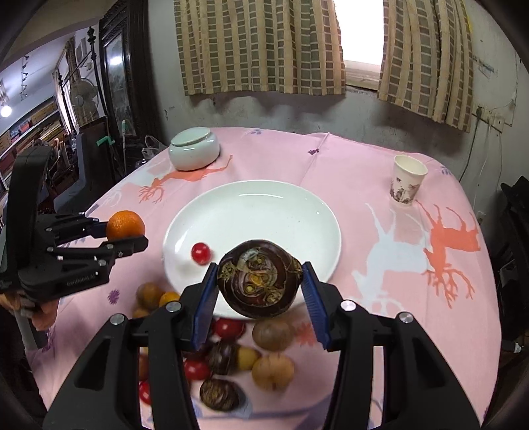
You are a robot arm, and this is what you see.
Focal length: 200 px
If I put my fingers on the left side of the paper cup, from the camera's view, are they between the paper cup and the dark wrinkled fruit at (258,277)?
yes
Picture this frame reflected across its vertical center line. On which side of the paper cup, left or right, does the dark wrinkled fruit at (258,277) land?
right
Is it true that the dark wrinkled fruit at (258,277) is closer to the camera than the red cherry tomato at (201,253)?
yes
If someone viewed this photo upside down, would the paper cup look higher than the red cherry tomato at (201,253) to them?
no
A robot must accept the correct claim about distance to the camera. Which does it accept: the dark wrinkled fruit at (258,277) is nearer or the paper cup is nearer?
the dark wrinkled fruit is nearer
